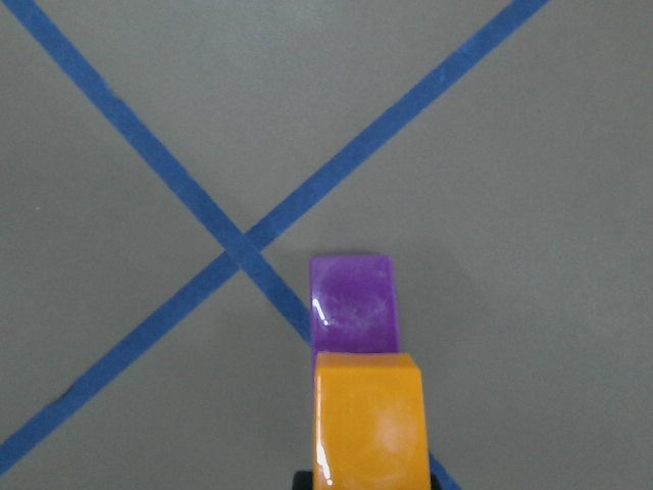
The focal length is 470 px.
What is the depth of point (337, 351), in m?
0.169
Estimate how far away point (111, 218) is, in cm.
19.3
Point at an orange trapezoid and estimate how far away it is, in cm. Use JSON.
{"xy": [369, 419], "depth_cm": 13.5}
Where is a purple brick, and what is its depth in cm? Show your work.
Position in the image: (352, 302)
Endpoints: (312, 305), (396, 302)
Span in pixels = sqrt((396 - 312)**2 + (305 - 302)**2) = 84 px
Physical span ~ 3.1 cm
Depth = focal length * physical span / span in pixels = 470 * 3.1 / 84 = 17.3 cm
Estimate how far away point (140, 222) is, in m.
0.193
